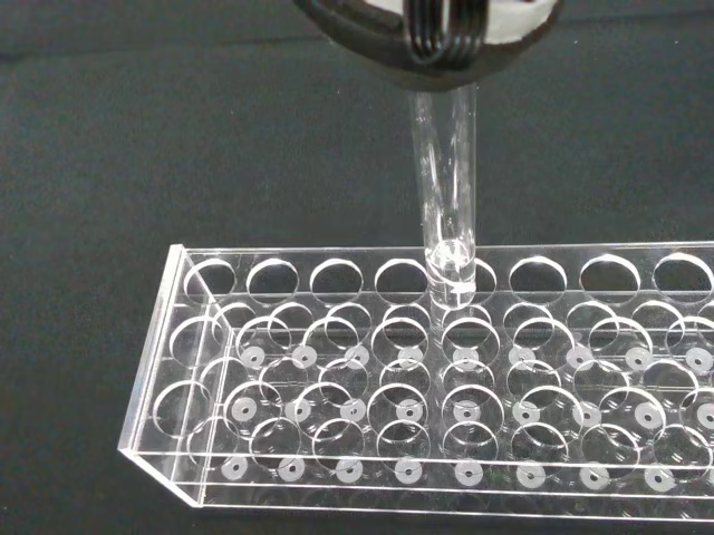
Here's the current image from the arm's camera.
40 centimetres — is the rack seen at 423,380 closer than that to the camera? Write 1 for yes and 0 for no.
1
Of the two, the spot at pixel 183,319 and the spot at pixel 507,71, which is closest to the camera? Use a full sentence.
Checking the spot at pixel 183,319 against the spot at pixel 507,71, the one with less depth is the spot at pixel 183,319.
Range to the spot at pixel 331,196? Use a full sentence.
From the viewpoint of this photo, the spot at pixel 331,196 is 35.6 centimetres away.
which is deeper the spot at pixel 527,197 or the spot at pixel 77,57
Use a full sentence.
Between the spot at pixel 527,197 and the spot at pixel 77,57, the object deeper in the scene is the spot at pixel 77,57.
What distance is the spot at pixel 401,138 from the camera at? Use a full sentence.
The z-distance from the camera to the spot at pixel 401,138 is 37.1 centimetres.
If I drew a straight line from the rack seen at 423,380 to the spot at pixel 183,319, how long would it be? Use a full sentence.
Measured point to point, the rack seen at 423,380 and the spot at pixel 183,319 are 10.3 centimetres apart.
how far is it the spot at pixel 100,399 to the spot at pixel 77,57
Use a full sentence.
The distance separating the spot at pixel 100,399 and the spot at pixel 77,57 is roughly 24.3 centimetres.
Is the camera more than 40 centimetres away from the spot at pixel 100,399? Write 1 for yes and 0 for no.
0
